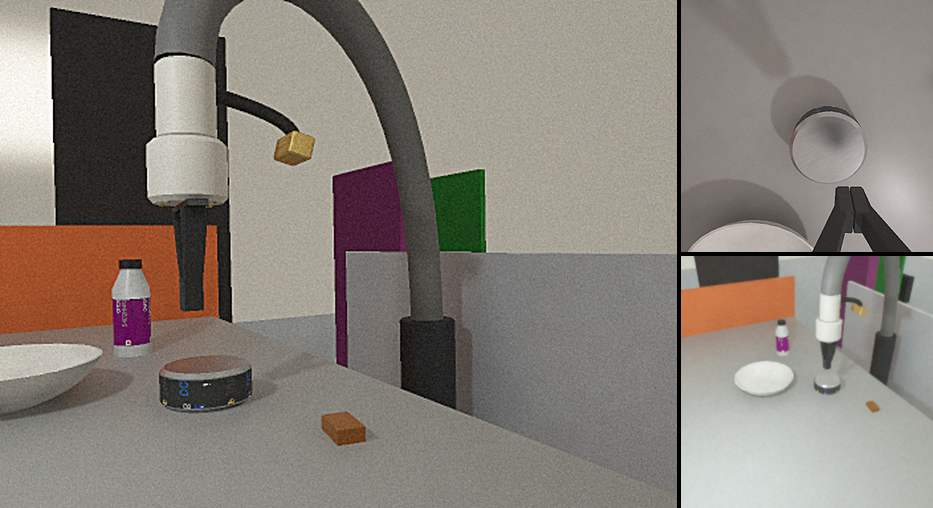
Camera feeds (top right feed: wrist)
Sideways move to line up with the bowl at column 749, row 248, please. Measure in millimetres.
left by 126

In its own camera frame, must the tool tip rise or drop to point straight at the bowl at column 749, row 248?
down

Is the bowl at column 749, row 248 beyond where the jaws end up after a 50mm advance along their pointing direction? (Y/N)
Y.

